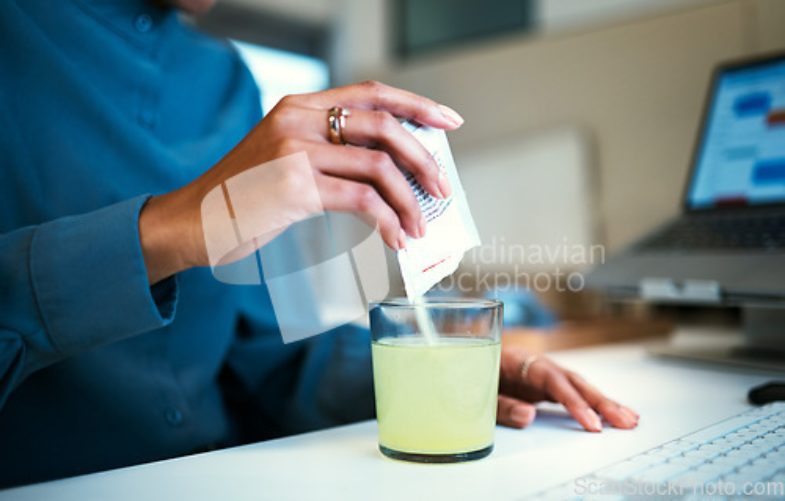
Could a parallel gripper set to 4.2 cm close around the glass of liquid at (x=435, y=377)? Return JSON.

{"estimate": false}

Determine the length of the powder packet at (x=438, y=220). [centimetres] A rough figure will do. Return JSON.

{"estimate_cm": 9}

